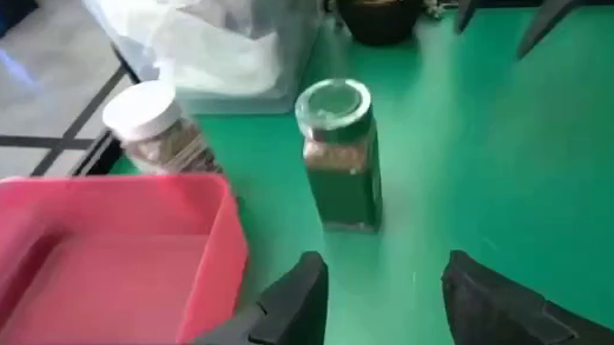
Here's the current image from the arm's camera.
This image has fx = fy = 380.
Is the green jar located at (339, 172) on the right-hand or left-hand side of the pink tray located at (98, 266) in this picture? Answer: right
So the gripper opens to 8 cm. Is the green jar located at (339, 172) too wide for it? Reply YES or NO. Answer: NO
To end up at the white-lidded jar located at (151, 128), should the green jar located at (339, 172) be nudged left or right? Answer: left
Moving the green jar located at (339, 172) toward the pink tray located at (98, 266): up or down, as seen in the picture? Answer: down
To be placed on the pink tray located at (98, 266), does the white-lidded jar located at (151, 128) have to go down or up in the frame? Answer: down
